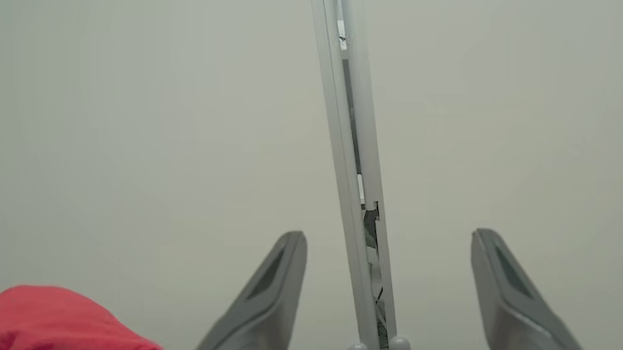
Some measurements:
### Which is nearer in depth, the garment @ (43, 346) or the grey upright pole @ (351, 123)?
the garment

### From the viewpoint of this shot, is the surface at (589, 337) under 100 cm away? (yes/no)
yes

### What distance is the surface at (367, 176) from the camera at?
69 cm

